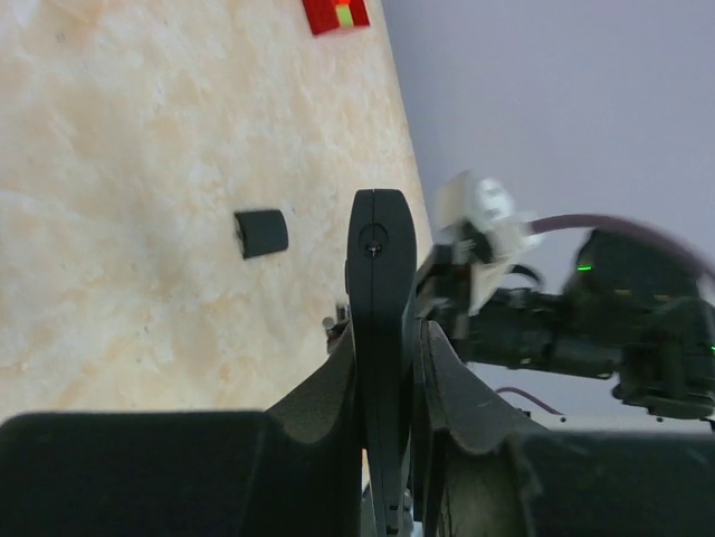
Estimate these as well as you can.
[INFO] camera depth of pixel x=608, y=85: 0.675 m
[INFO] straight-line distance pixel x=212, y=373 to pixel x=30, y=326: 0.125 m
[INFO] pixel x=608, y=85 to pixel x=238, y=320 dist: 0.626 m
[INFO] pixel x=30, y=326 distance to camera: 0.251 m
